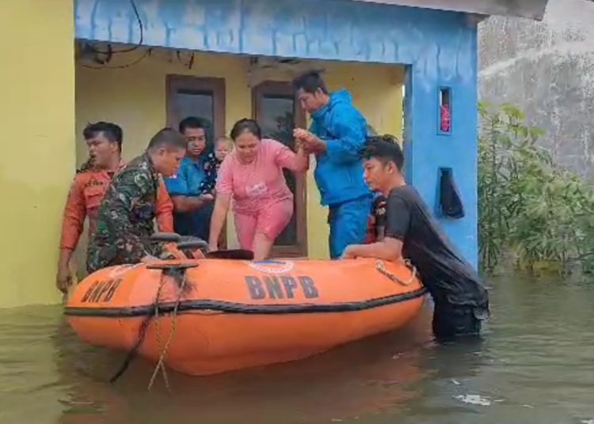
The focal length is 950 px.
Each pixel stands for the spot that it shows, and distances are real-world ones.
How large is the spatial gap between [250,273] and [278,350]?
17.9 inches

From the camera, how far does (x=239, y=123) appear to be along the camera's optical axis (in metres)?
7.48

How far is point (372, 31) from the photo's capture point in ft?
30.7

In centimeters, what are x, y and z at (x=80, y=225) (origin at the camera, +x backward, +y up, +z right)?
(-775, -11, -177)

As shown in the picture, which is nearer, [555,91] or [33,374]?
[33,374]

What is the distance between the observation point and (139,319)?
15.3 feet

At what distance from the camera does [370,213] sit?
749 centimetres

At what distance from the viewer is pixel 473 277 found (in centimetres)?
638

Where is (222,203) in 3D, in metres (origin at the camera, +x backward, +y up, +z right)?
(-7.68, 0.07, -0.61)

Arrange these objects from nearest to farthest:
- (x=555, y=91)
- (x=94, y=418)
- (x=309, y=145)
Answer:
(x=94, y=418) → (x=309, y=145) → (x=555, y=91)

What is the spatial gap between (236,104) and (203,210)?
7.09 feet

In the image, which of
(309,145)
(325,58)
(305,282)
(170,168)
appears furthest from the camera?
(325,58)

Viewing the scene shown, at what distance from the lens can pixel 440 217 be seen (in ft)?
32.5

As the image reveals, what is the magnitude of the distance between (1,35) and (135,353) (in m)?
3.85

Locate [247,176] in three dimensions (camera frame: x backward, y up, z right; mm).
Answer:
(-7605, 289, -397)

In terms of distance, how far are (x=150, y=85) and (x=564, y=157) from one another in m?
12.7

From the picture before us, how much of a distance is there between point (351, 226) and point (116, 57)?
12.6ft

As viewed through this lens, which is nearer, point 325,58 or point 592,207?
point 325,58

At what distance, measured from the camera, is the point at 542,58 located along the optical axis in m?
22.8

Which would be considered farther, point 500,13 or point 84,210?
point 500,13

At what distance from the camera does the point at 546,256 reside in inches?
484

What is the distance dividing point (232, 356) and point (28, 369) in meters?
1.31

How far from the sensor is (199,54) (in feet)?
33.9
